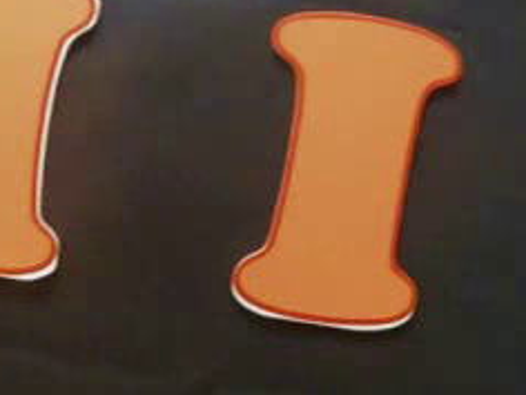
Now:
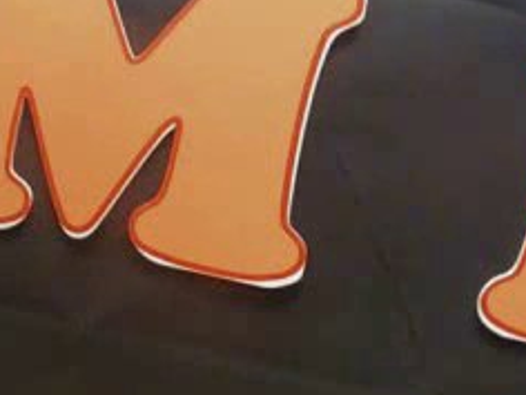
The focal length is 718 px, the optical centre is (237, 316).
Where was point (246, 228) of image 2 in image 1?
[4, 226]
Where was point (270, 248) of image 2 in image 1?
[26, 243]
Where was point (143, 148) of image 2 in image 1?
out of view
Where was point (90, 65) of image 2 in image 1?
out of view
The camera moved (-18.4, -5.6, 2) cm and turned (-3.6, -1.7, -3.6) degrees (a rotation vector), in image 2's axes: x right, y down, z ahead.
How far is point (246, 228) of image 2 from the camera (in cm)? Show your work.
Match in image 1: (4, 226)
Lens distortion: too large to triangulate
Depth by eye: about 58.4 cm
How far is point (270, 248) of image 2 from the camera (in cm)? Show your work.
Match in image 1: (26, 243)
Lens distortion: too large to triangulate
Depth by eye: about 58.6 cm
